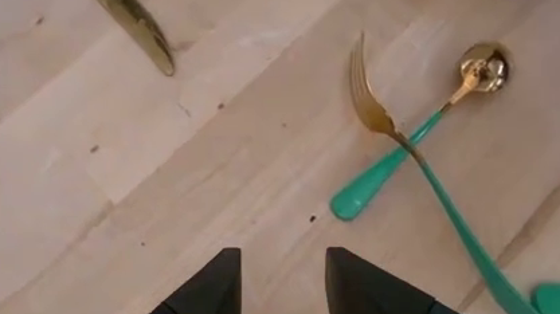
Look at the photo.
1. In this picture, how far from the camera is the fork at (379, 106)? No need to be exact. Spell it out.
Two hundred ninety millimetres
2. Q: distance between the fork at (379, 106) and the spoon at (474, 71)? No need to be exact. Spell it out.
Seventy millimetres
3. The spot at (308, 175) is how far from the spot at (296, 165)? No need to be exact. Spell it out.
Ten millimetres
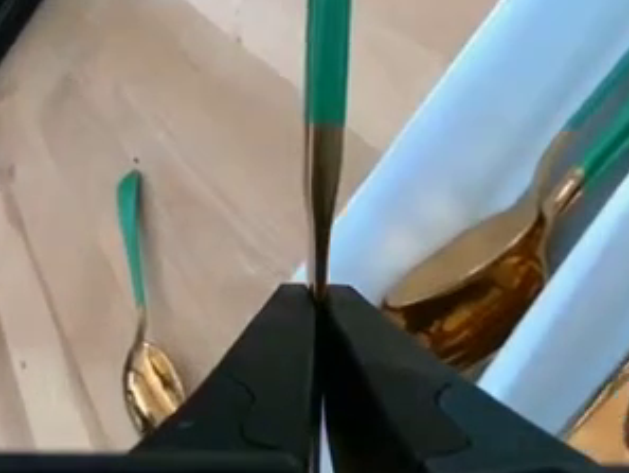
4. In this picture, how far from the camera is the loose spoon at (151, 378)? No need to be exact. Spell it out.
Three hundred thirteen millimetres
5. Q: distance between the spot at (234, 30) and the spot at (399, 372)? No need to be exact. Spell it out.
Three hundred thirty-three millimetres
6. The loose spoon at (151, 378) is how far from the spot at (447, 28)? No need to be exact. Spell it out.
Two hundred one millimetres
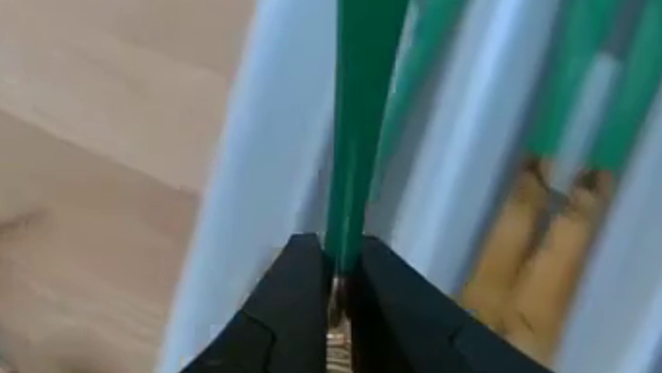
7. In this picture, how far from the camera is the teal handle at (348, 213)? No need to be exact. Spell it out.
Ninety-six millimetres
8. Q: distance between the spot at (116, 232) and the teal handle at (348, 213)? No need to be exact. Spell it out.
One hundred seventy-five millimetres
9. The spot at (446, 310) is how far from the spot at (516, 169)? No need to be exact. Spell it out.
One hundred twenty-five millimetres
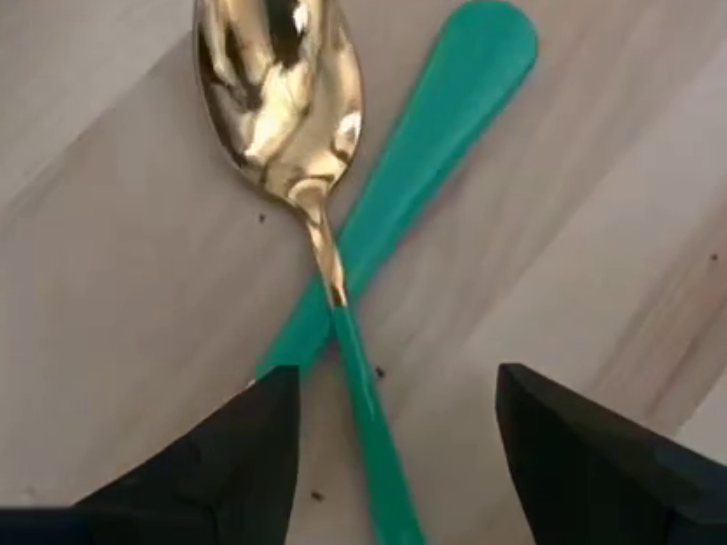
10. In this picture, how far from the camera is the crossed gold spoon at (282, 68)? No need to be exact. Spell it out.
One hundred fourteen millimetres
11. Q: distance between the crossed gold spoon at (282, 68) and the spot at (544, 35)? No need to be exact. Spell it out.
Sixty-one millimetres
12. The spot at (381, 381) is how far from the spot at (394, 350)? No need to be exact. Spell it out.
Seven millimetres
